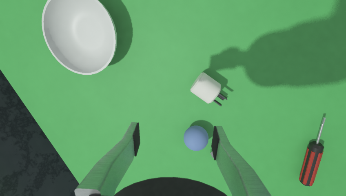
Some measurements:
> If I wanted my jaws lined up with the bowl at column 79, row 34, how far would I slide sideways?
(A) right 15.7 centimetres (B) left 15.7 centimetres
B
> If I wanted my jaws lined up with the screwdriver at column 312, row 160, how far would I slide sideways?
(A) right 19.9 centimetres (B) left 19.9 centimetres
A
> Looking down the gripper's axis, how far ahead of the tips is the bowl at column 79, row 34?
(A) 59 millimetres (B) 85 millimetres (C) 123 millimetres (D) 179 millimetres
D
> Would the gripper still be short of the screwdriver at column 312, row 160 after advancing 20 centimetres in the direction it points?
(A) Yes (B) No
B
